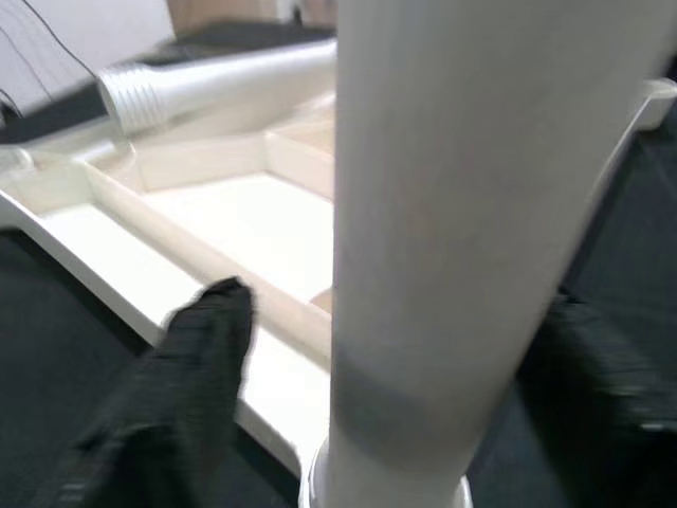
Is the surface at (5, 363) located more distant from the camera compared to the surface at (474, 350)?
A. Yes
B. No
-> A
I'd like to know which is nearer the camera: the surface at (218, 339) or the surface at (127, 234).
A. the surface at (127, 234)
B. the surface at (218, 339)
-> B
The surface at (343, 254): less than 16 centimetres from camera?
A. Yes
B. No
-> A
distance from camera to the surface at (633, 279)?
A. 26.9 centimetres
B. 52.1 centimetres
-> A
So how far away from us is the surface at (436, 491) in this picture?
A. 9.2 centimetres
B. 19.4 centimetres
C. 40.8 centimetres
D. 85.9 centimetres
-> A
